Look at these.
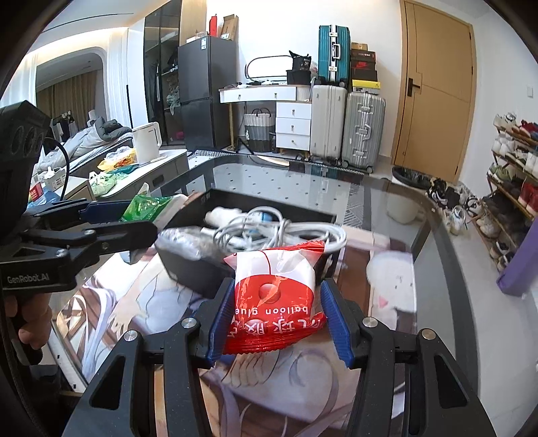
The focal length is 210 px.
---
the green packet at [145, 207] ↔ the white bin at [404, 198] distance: 0.537 meters
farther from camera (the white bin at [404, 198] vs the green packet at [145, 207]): the white bin
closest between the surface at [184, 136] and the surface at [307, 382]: the surface at [307, 382]
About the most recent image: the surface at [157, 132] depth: 0.965 meters
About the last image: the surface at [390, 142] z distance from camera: 1.924 meters
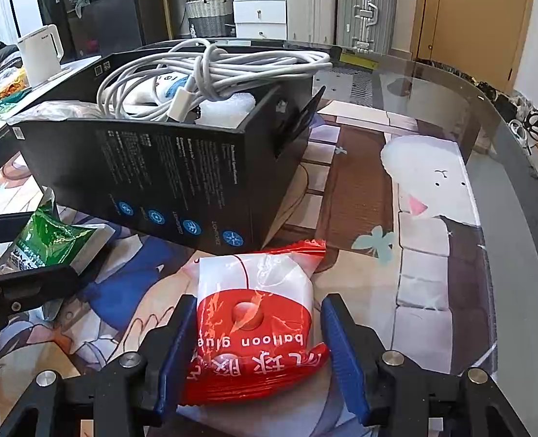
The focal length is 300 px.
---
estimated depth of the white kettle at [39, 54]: 0.732 meters
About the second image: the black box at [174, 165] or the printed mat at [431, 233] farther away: the printed mat
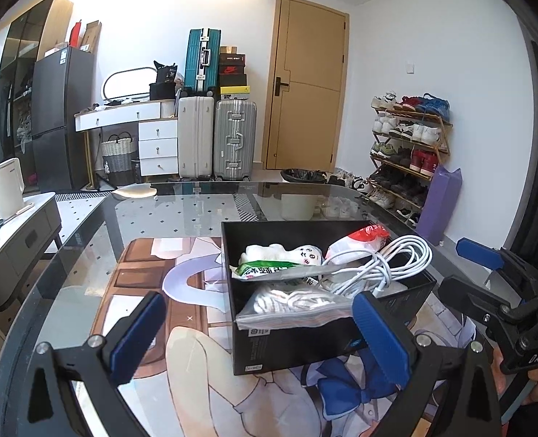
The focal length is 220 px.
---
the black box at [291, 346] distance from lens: 0.128 meters
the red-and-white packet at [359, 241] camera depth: 0.185 meters
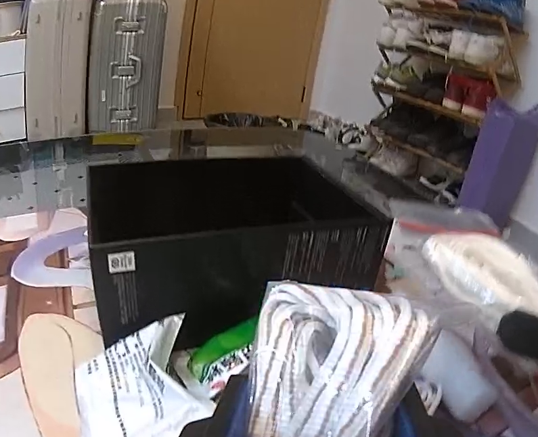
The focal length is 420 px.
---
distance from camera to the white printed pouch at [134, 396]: 0.166 meters
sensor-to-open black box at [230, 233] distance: 0.208 meters
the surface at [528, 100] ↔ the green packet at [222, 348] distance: 1.749 meters
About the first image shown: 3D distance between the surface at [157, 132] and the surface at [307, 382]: 1.326 meters
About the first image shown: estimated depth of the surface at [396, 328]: 0.187 meters
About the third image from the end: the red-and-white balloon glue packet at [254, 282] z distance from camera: 0.113 meters
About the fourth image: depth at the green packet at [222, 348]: 0.201 meters
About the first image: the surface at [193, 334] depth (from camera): 0.070 meters
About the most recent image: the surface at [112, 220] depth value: 0.293 meters
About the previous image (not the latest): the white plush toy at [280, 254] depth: 0.211 meters
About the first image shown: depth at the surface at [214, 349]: 0.070 meters
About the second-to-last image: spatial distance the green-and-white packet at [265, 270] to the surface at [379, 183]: 1.817 meters
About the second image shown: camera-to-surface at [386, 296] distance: 0.134 meters
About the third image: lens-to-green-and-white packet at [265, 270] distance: 0.162 meters
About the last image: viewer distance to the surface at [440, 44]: 1.537 meters
